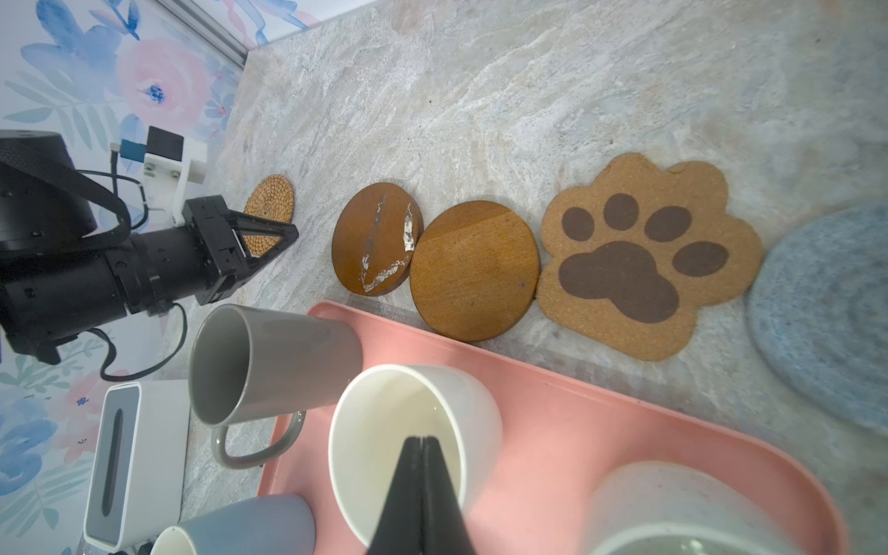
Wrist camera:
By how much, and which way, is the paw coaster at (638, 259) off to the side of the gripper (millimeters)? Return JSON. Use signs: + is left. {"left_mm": -142}
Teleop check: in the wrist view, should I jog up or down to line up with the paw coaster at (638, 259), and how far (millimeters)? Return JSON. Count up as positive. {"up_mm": 8}
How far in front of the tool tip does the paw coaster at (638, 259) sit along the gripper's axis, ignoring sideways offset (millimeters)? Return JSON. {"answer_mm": 119}
